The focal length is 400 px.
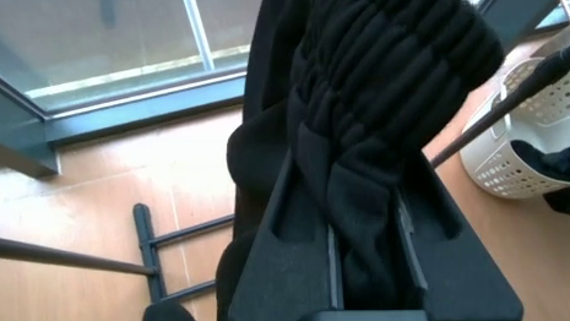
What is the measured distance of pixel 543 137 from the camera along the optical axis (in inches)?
51.68

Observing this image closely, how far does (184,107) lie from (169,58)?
0.169 metres

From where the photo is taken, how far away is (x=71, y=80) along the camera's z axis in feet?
3.971

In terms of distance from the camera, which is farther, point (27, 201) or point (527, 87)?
point (27, 201)

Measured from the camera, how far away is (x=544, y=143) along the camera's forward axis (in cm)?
131.0

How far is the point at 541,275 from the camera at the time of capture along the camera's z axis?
1.197 m

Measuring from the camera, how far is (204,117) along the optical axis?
1.391 m

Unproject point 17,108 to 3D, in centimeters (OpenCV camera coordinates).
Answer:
(-75.0, -14.9, 117.6)

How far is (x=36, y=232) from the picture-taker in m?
1.267

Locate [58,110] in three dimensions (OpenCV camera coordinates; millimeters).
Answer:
(-719, -160, 1320)

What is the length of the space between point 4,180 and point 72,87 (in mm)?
370

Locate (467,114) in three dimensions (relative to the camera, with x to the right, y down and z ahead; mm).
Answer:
(670, -169, 1398)

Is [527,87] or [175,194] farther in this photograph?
[175,194]

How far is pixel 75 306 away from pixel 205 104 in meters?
0.699

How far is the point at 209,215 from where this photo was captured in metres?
1.286

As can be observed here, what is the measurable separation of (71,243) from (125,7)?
719 millimetres

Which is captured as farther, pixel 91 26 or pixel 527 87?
pixel 91 26

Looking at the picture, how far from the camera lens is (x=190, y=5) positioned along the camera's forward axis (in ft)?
3.411

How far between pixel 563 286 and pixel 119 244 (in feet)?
4.518

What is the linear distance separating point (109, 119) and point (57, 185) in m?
0.258

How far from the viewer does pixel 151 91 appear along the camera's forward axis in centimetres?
134.5
